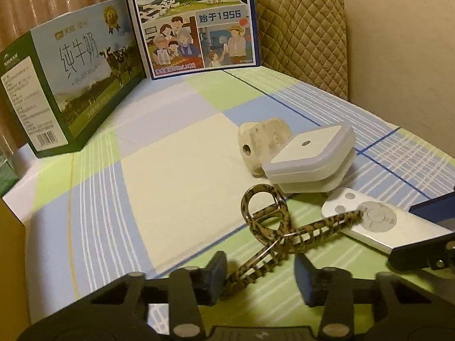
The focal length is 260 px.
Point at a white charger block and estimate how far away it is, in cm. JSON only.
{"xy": [315, 154], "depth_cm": 17.2}
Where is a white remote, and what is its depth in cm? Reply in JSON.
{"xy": [387, 227], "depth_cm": 16.4}
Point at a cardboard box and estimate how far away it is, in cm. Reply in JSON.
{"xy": [62, 77], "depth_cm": 24.3}
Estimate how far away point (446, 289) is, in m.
0.140
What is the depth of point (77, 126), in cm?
29.1
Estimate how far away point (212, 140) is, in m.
0.282
